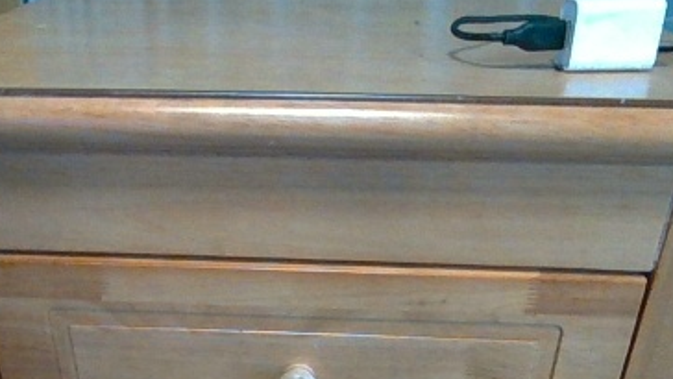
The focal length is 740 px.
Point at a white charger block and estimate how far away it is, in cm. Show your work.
Location: (614, 30)
Endpoints: (566, 31), (660, 31)
Apparent size = 660 - 566 = 94 px
Real size ≈ 5.0 cm
Depth = focal length · real size / apparent size = 740 · 5.0 / 94 = 39.4 cm
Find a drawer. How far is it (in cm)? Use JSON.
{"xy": [455, 368], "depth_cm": 42.5}
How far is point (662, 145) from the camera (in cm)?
33.9
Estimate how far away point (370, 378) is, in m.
0.434
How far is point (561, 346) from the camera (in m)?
0.412
